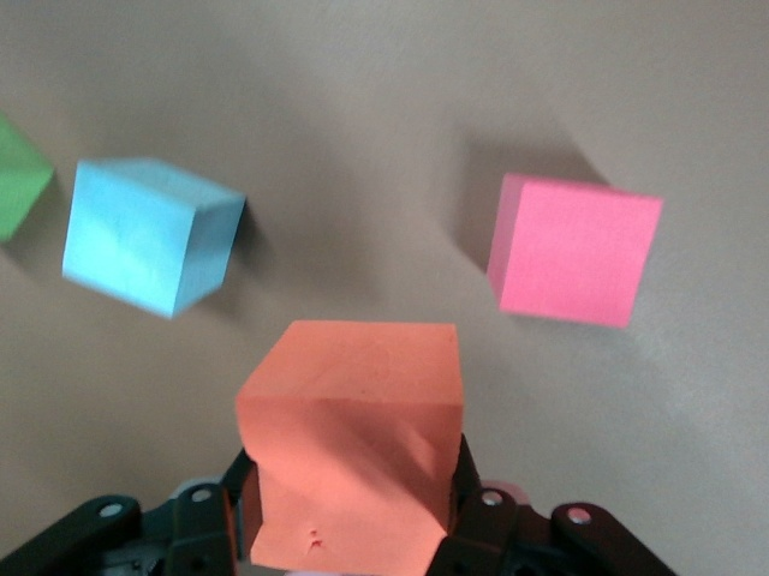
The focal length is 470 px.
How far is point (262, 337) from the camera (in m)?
0.30
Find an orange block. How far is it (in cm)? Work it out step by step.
Pixel: (349, 408)
Edges: (244, 445), (458, 451)
Size in the image = sqrt((458 - 244)^2 + (451 - 445)^2) = 214 px
Actual size: about 6.0 cm
Distance from the camera = focal length * actual size / size in the image = 470 * 6.0 / 214 = 13.2 cm
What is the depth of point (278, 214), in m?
0.28
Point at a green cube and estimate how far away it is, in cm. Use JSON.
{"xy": [25, 168], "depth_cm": 26.9}
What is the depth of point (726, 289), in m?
0.26
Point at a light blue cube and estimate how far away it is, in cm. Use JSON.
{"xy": [150, 234], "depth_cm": 22.6}
